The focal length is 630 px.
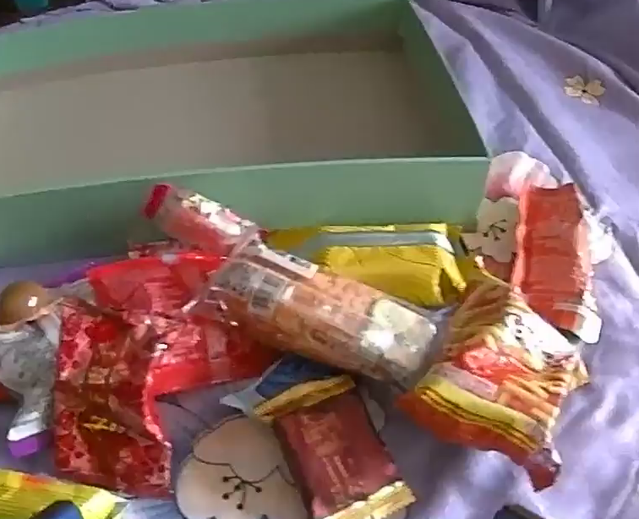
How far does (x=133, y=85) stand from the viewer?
50.2cm

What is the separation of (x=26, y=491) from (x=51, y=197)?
0.166 meters

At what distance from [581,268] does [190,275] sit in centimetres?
21.9

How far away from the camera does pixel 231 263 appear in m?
0.294

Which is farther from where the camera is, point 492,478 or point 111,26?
point 111,26

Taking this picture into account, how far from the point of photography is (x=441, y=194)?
0.358 metres

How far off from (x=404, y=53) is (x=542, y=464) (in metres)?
0.391

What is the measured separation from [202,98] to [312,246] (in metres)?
0.207

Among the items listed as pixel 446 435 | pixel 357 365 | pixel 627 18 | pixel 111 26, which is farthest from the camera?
pixel 627 18

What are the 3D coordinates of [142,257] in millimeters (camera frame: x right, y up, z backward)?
(-101, 3, -350)

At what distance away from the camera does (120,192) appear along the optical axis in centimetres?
33.3

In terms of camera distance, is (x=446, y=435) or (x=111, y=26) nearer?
(x=446, y=435)

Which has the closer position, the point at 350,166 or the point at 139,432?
the point at 139,432

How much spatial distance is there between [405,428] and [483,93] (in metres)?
0.317

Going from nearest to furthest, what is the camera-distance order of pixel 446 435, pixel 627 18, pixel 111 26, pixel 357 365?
pixel 446 435, pixel 357 365, pixel 111 26, pixel 627 18

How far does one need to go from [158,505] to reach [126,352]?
71 mm

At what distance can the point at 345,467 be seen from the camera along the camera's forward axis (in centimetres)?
26.0

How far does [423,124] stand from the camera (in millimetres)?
458

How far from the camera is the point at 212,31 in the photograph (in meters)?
0.512

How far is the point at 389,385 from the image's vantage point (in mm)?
284

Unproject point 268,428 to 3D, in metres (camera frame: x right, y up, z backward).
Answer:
(-0.024, -0.079, -0.289)

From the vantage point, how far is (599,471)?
0.269 m

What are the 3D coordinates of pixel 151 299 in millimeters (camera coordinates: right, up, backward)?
(-80, -18, -293)
